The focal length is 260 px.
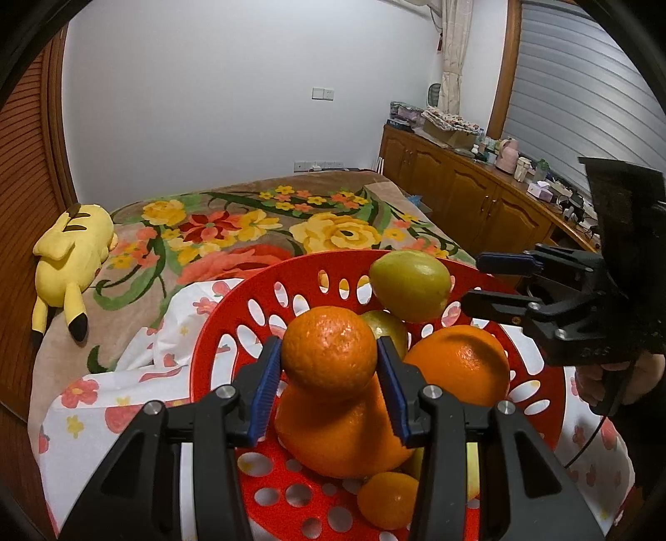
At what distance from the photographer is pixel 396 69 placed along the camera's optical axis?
5.044ft

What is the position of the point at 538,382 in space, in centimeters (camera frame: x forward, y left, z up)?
(13.8, -16.4, -8.4)

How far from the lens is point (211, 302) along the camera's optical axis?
1.592ft

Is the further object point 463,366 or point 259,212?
point 259,212

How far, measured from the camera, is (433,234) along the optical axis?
3.263 feet

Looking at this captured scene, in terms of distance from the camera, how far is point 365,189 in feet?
4.004

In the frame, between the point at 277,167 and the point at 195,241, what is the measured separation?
4.191 ft

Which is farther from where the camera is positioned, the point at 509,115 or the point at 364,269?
the point at 509,115

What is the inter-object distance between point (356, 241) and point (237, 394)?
829 millimetres

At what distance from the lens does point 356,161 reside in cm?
206.4

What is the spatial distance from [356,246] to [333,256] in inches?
25.94

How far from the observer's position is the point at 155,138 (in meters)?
1.241

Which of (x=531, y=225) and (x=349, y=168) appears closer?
(x=531, y=225)

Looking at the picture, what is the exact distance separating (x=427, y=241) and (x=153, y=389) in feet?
3.162

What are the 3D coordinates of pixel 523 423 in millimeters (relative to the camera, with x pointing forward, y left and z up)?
(53, -61, -47)

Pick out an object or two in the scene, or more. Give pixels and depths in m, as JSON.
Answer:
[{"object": "small orange", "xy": [329, 353], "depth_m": 0.099}]

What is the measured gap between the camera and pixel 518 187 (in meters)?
1.068

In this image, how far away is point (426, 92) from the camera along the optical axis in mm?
1747
